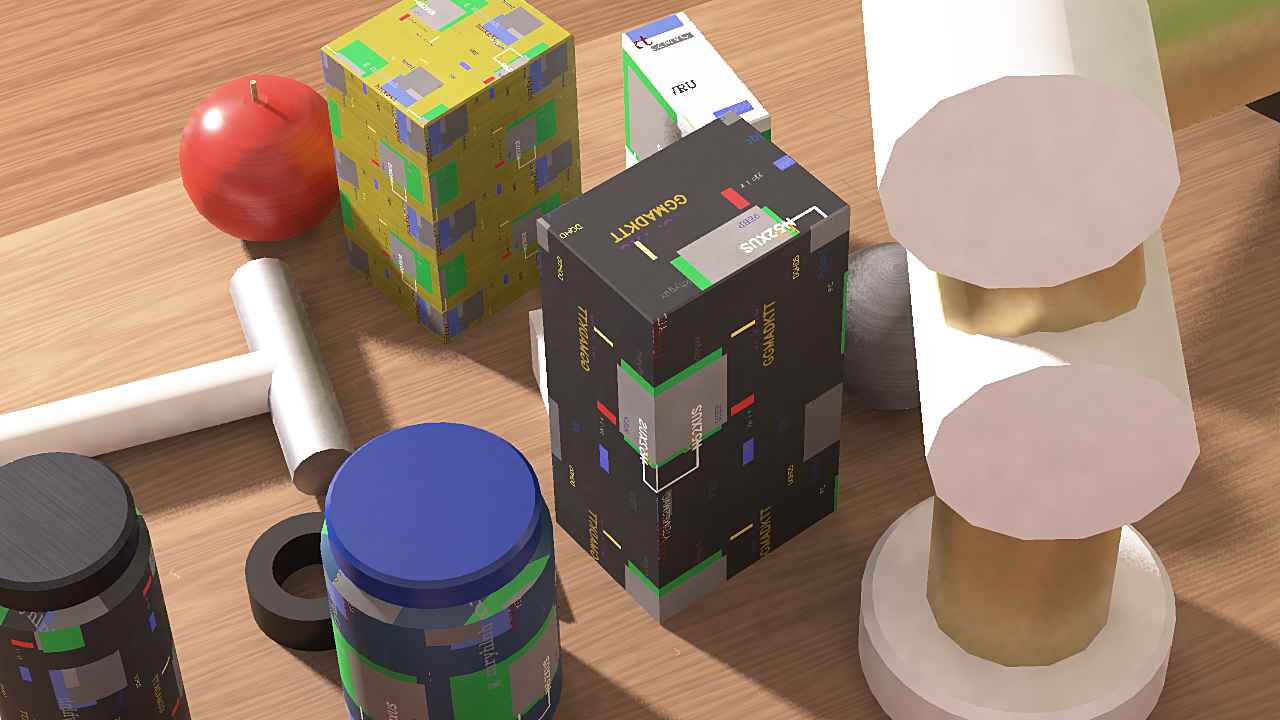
For the jar at (442, 579) and the hammer at (213, 393), which is farther from the camera? -> the hammer
How far back from the lens is the box at (452, 151), in centimetres? -> ~113.5 cm
I'd like to know which is nearer the camera: the point at (946, 512) or the point at (305, 128). -> the point at (946, 512)
Next: the point at (837, 434) or the point at (332, 35), which is closer to the camera? -> the point at (837, 434)
For my depth test, please say which of the point at (285, 361) and the point at (144, 591) is the farther object. -> the point at (285, 361)
Tell me the distance from the camera to the point at (730, 461). (Unit: centimetres) -> ~106.8 cm
Please compute the straight-line distance between the jar at (442, 579) and the hammer at (213, 393). (Unit: centimetres) -> ~21.4 cm
